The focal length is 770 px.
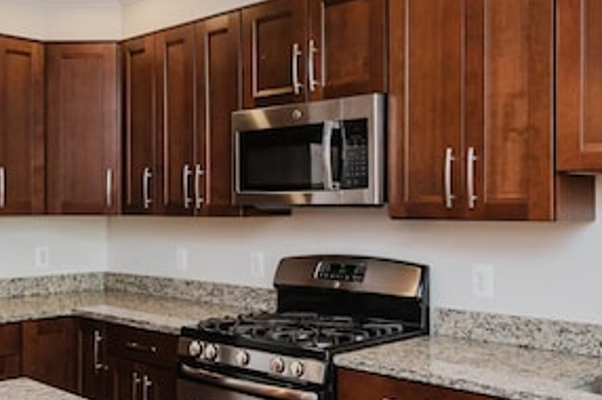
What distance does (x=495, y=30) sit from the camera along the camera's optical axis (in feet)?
8.52

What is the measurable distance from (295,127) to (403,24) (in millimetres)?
590

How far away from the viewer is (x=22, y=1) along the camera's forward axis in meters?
3.98

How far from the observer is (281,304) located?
11.5 feet

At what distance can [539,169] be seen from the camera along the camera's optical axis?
2.50 m

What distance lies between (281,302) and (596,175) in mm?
1459

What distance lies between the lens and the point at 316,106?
119 inches

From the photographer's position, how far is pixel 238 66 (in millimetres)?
3388

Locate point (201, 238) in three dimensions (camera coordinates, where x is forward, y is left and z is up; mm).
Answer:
(3973, 525, -202)

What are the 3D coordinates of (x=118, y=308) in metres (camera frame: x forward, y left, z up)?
(3.66, 0.89, -0.53)

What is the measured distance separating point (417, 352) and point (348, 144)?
2.65 feet

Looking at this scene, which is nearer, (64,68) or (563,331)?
(563,331)

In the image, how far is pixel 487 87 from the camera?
2618mm

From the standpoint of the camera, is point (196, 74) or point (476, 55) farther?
point (196, 74)

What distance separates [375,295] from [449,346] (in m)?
0.44

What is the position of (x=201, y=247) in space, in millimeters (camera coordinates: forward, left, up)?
(3973, 525, -246)

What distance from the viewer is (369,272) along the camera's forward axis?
3189 mm

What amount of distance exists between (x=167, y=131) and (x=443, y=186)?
5.04 ft

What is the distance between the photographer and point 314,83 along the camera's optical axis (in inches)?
122

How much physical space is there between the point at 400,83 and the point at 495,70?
356 mm

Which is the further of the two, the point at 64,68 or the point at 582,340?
the point at 64,68
